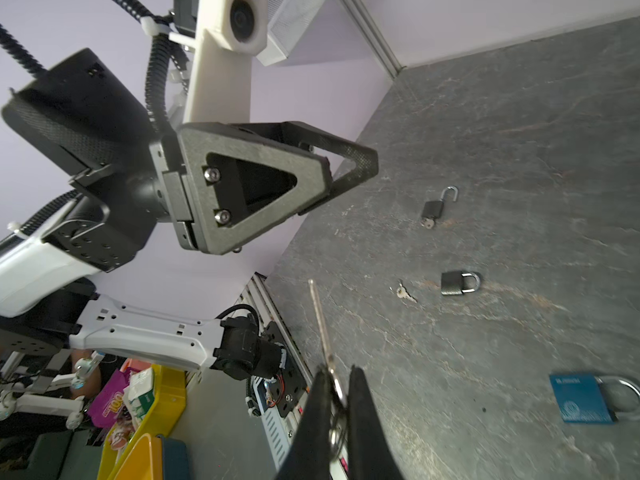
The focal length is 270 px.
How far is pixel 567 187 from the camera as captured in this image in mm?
320

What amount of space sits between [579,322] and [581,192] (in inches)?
5.93

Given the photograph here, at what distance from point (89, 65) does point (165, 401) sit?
2.606ft

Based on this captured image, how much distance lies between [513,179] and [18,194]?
35.18 inches

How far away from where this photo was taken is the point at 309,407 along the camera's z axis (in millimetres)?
76

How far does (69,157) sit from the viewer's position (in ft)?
0.65

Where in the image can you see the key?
(319, 320)

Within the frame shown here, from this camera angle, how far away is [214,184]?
145 mm

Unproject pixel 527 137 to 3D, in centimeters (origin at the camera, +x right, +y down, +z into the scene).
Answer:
(31.9, -14.7, 38.7)

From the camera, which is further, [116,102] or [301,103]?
[301,103]

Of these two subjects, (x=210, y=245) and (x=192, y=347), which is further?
(x=192, y=347)

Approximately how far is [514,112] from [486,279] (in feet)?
0.92

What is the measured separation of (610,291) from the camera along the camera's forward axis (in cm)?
25.5

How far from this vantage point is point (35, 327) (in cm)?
36.1

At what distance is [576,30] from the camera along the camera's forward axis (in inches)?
15.85

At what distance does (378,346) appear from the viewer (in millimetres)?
423

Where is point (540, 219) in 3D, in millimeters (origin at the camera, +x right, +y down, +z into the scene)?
(285, -25, 328)

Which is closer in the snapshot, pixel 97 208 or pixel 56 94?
pixel 56 94
